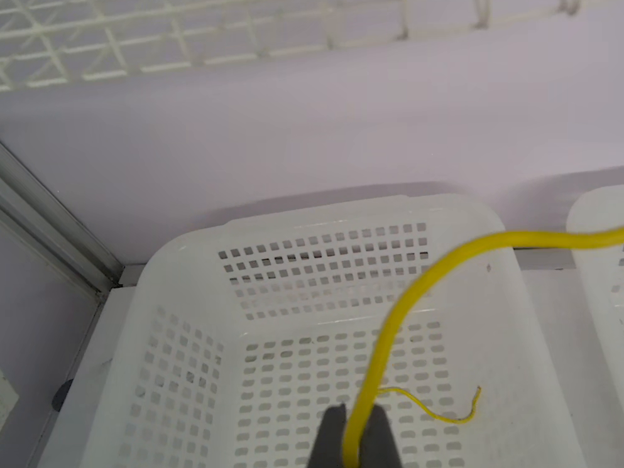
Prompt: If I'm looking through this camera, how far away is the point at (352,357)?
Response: roughly 36.0 centimetres

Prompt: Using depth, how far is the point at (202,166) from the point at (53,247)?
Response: roughly 18.9 centimetres

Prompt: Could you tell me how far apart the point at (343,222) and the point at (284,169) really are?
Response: roughly 7.3 centimetres

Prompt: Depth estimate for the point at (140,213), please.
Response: roughly 43.3 centimetres

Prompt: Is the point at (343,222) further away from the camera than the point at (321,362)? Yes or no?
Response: no

